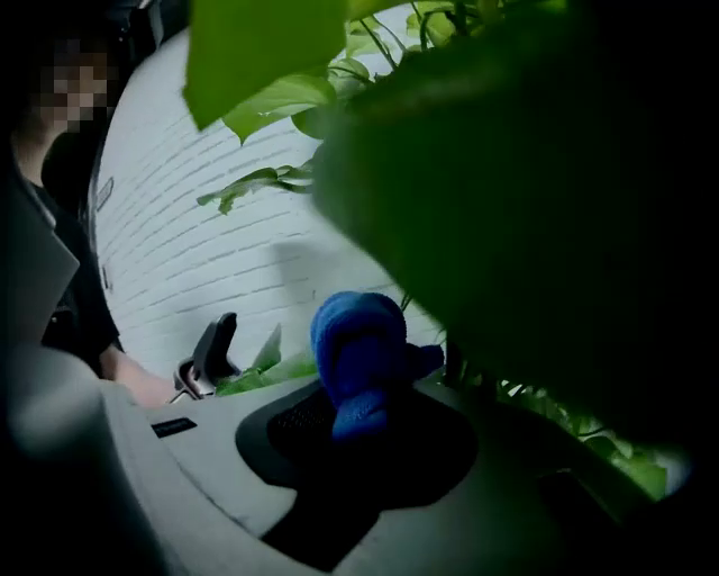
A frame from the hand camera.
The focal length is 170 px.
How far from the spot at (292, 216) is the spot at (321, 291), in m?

0.240

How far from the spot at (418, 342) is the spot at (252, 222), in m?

0.677

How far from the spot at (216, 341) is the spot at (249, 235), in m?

0.427

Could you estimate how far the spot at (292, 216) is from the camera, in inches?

17.9

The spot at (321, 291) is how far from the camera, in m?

0.506

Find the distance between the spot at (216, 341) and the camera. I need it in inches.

5.4

